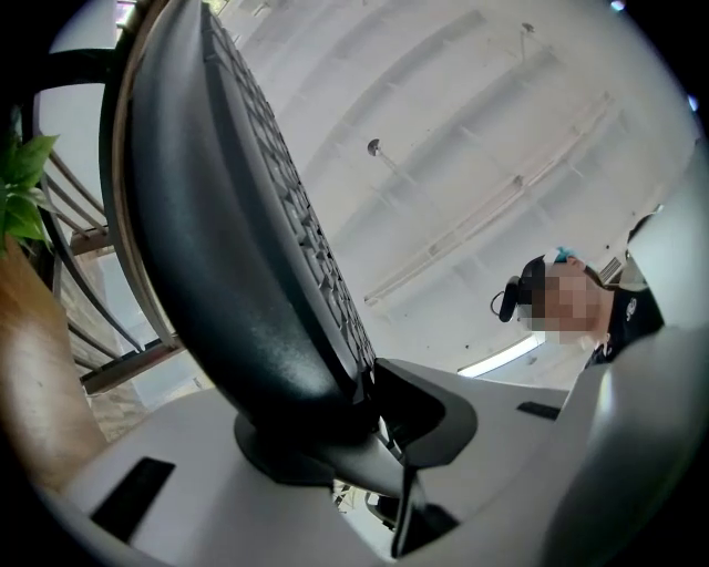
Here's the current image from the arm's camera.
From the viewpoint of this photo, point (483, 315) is 2.11 m away.
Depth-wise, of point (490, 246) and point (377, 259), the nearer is point (490, 246).
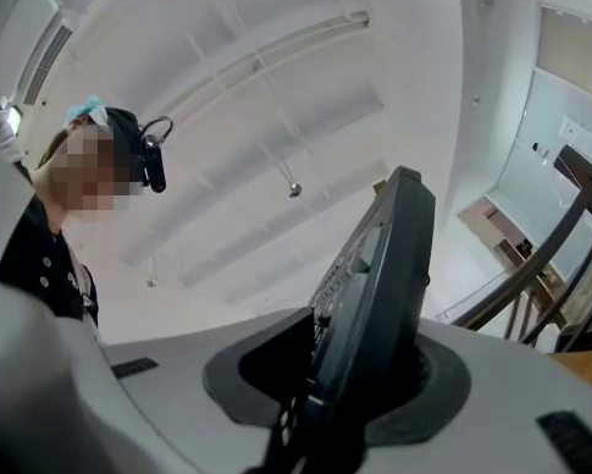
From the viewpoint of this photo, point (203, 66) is 1.46 m away.
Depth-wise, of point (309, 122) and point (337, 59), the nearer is point (337, 59).
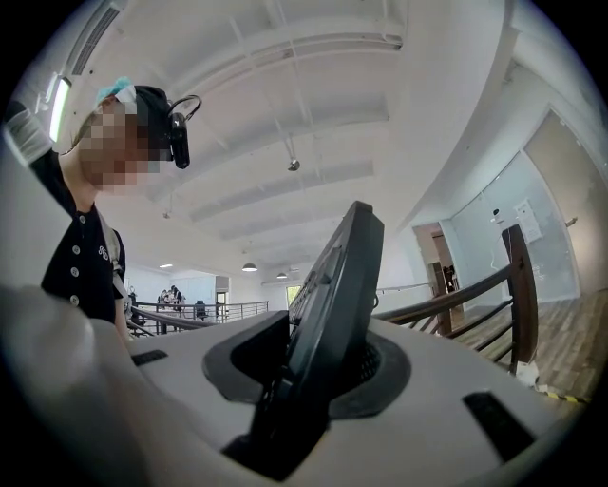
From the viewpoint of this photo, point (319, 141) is 2.34 m away.
